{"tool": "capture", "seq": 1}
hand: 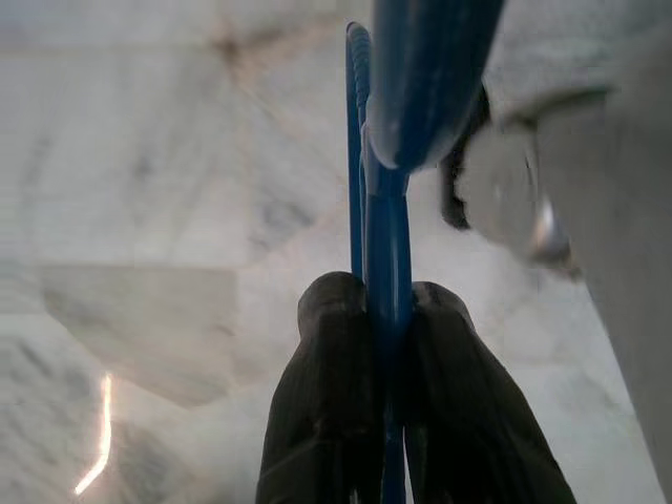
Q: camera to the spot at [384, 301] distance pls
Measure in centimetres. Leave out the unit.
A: 7.7
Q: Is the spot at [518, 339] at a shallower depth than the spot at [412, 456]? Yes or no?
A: no
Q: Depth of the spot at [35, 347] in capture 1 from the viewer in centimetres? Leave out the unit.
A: 75.6
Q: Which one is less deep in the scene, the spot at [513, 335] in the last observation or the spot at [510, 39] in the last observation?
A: spot at [510, 39] in the last observation
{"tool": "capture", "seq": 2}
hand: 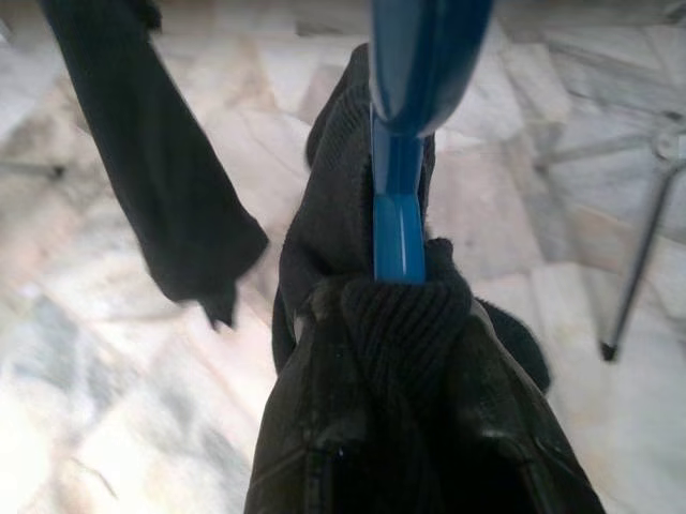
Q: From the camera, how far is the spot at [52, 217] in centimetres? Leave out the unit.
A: 88.8
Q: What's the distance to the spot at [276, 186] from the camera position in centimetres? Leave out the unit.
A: 92.7
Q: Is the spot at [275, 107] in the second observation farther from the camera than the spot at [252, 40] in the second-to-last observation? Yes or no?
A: yes
